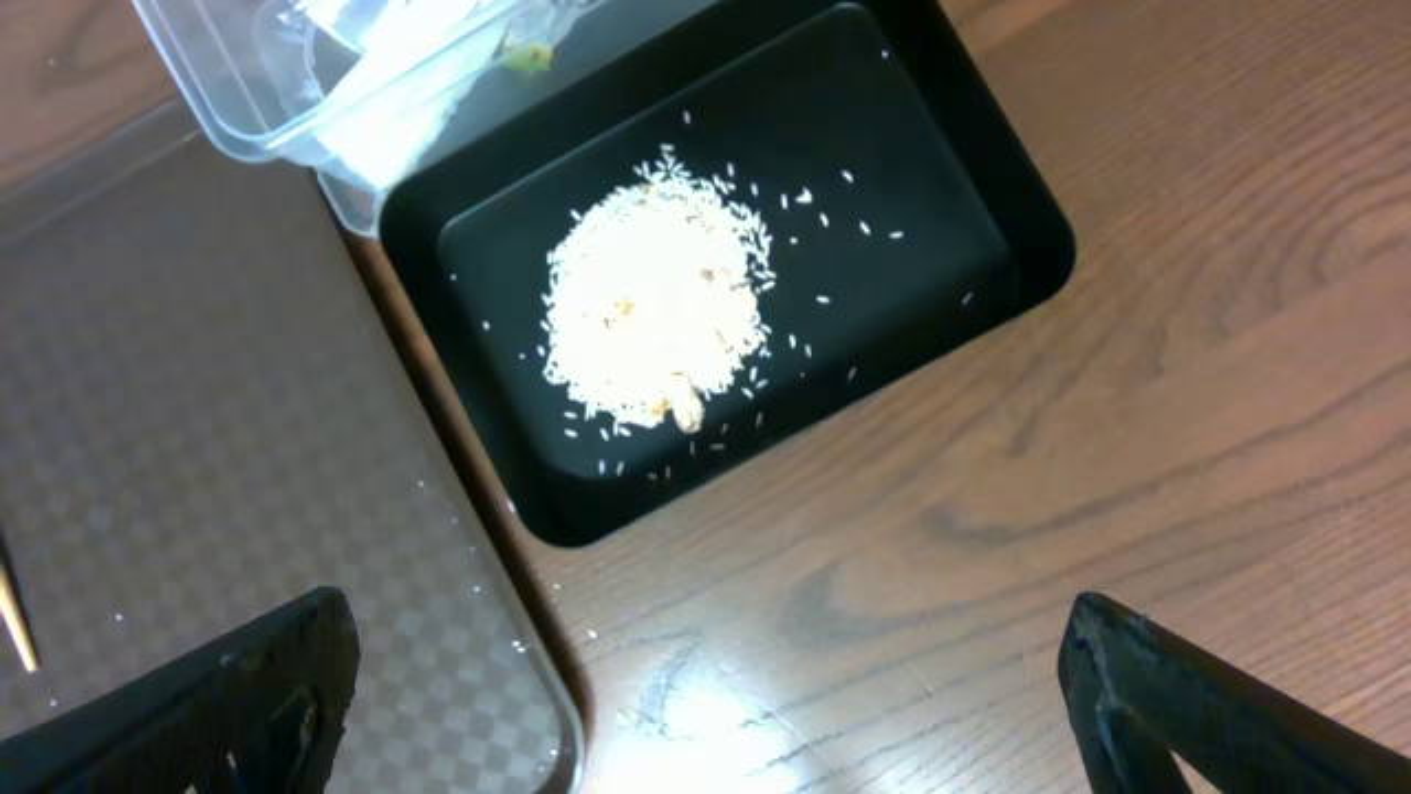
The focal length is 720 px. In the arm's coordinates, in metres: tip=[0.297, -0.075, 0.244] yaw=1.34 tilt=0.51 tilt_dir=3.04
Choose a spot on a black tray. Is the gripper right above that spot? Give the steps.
Black tray: pixel (825, 89)
Spot straight below the gripper: (736, 506)
Gap right in the image ~ 0.042 m
Gap up in the image ~ 0.204 m
Image right, in the arm's axes = (cos(yaw), sin(yaw)) = (cos(1.34), sin(1.34)) = (0.229, 0.973)
Image up, in the arm's axes = (-sin(yaw), cos(yaw)) = (-0.973, 0.229)
Move = gap right * image right + gap up * image up = 0.042 * (0.229, 0.973) + 0.204 * (-0.973, 0.229) = (-0.189, 0.088) m
Target = tip + move = (0.297, -0.075) + (-0.189, 0.088) = (0.108, 0.013) m
Distance to move = sqrt((-0.189)**2 + 0.088**2) = 0.208 m
Lined up (within 0.02 m)? 0.208 >= 0.02, so no
